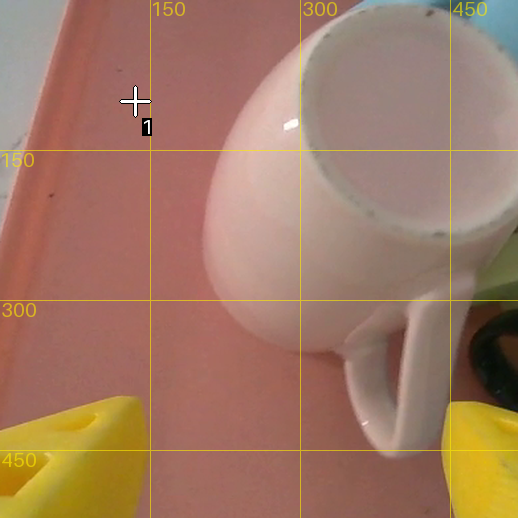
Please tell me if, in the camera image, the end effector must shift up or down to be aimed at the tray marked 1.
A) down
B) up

B) up

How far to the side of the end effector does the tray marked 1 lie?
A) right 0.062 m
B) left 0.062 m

B) left 0.062 m

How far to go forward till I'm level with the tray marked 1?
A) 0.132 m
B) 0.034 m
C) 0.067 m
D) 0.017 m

A) 0.132 m

